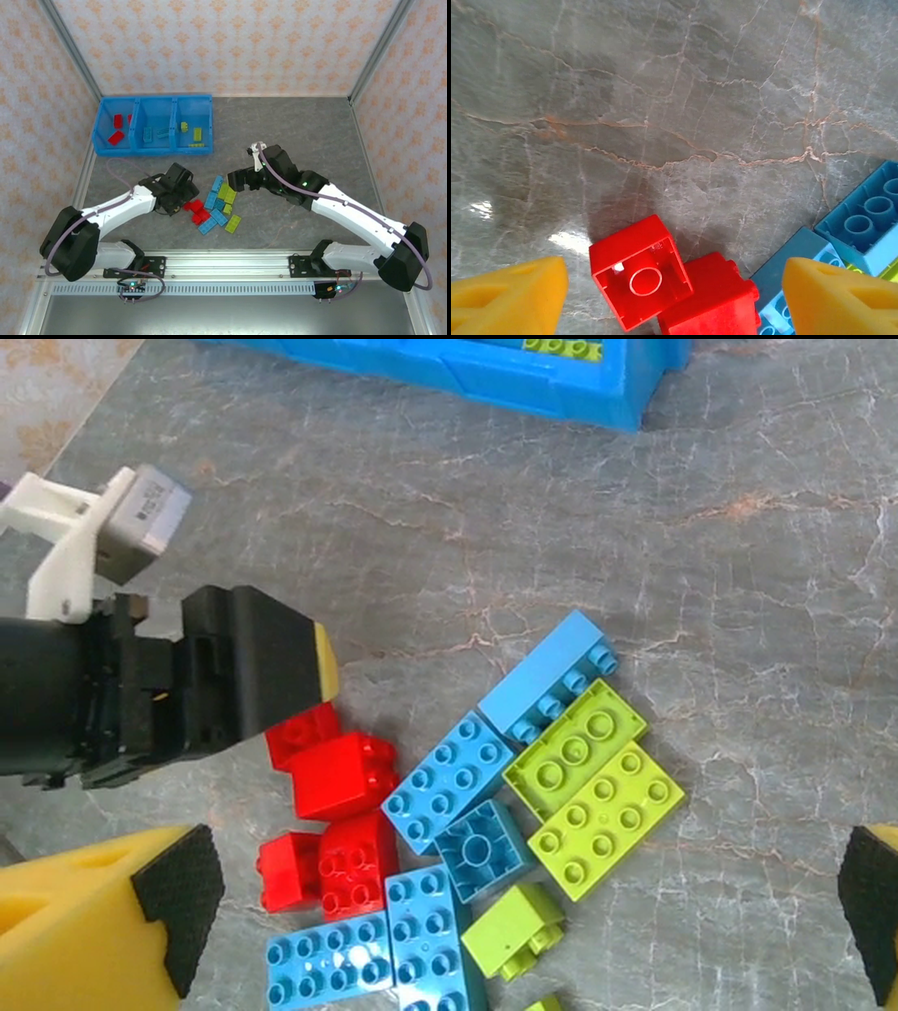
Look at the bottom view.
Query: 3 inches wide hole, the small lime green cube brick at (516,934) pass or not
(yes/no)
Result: Yes.
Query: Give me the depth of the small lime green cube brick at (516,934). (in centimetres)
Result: 24.8
